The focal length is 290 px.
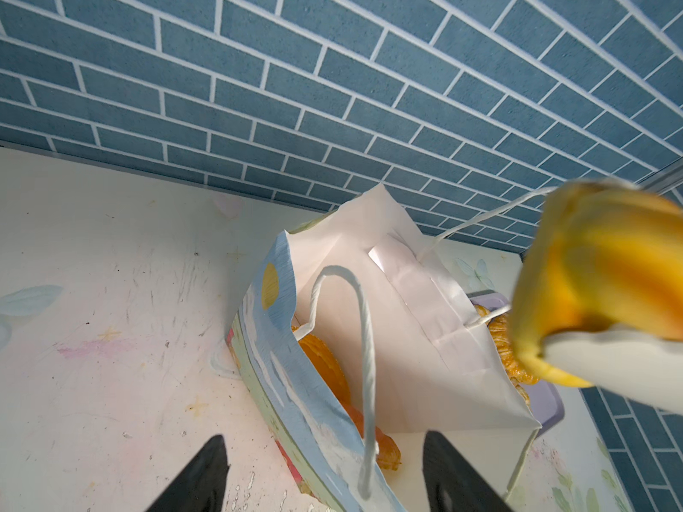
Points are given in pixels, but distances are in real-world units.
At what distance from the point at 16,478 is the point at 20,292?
190 millimetres

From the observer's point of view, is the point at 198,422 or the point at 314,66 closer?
the point at 198,422

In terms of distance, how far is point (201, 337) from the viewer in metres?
0.377

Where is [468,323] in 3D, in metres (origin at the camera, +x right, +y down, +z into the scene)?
(0.090, 0.047, 0.209)

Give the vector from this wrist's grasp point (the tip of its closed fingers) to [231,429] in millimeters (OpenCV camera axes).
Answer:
(-132, 146, 250)

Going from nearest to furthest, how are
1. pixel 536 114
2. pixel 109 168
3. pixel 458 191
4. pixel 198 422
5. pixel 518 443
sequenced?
pixel 518 443
pixel 198 422
pixel 109 168
pixel 536 114
pixel 458 191

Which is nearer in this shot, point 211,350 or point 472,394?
point 472,394

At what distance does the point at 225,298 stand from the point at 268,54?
12.21 inches

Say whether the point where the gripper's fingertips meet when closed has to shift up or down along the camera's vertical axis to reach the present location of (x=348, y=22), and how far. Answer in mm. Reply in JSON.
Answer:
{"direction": "up", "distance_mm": 315}

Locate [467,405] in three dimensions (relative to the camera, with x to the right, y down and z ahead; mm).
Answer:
(96, 107, 218)

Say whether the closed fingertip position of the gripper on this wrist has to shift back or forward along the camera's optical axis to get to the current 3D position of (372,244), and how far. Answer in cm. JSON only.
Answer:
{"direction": "forward", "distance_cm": 14.1}

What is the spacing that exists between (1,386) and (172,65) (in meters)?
0.393

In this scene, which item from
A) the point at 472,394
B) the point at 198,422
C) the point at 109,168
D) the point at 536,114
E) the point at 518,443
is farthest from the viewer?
the point at 536,114

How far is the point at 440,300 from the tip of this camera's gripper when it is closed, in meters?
0.151

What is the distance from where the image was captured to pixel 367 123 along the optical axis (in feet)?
1.548

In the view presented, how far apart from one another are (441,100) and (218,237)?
1.308 feet

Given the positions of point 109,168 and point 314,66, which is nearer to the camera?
point 314,66

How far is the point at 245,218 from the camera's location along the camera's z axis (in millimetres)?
505

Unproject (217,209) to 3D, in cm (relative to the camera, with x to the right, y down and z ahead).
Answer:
(-21.6, -7.2, 48.8)

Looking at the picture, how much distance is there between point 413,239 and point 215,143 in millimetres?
389

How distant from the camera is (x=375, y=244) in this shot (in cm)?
23.0

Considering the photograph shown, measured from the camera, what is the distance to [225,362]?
374mm

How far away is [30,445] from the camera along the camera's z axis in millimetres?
258

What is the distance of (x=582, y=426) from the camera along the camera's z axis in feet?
2.108

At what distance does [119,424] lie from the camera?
11.62 inches

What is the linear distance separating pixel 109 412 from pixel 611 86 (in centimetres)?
80.7

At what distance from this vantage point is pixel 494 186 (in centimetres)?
63.5
